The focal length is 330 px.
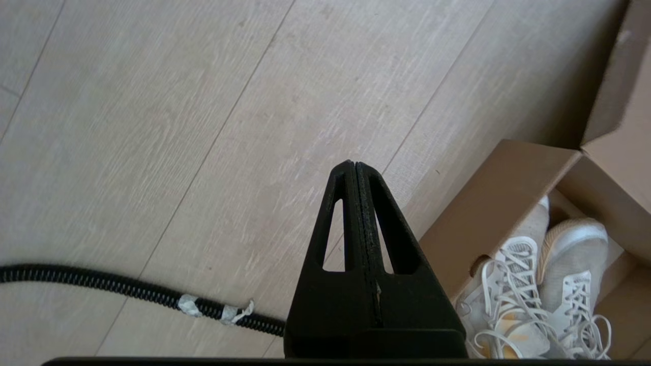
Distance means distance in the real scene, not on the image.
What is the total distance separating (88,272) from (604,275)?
76.7cm

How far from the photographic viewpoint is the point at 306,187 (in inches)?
17.16

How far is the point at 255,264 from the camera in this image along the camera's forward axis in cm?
45.6

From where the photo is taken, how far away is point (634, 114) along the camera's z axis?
328mm

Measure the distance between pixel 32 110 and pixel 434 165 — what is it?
0.502 metres

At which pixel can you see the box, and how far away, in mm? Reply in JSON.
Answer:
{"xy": [489, 203], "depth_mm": 401}

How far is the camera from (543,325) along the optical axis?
39.8 cm

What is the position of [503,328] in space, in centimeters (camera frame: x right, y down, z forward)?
(21.6, 17.1, 38.8)

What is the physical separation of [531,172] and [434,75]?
6.43 inches

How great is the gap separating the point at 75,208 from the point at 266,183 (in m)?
0.247

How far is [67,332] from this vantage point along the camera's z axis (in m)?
0.457

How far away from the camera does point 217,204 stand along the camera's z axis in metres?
0.432

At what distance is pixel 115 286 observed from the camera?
436 mm

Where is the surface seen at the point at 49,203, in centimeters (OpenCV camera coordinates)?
(-35.1, 2.2, 41.5)

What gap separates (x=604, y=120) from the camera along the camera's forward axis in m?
0.327
